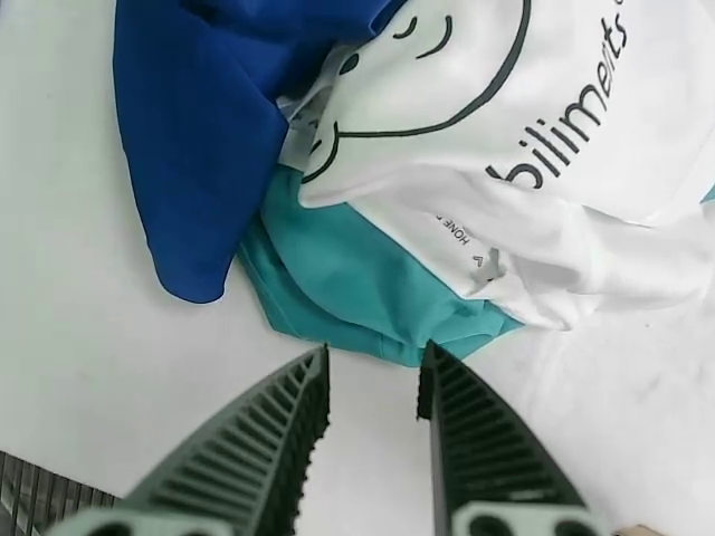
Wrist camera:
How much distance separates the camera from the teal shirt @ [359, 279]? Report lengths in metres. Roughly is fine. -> Close to 0.24 metres.
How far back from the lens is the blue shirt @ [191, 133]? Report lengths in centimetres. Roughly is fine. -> The camera is 22 centimetres from the blue shirt @ [191, 133].
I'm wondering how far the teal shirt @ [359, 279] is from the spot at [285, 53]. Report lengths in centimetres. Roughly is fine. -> They're about 10 centimetres apart.
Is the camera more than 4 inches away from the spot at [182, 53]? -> Yes.
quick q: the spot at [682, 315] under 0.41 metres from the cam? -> Yes.
